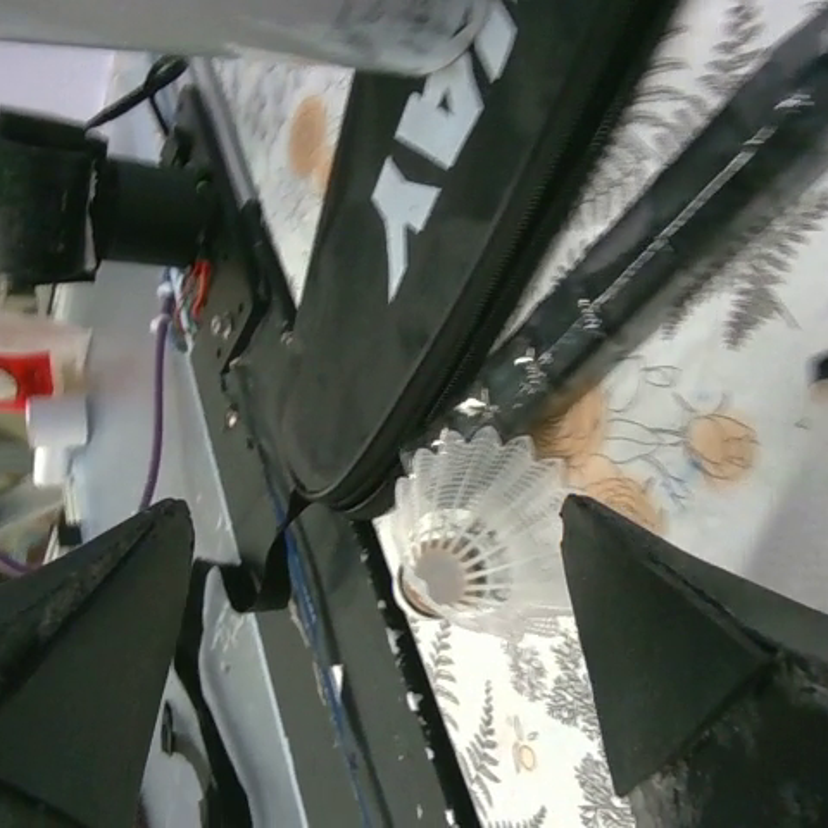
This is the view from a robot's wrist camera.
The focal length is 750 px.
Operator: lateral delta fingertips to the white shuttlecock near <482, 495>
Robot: Roughly 33 mm to the right.
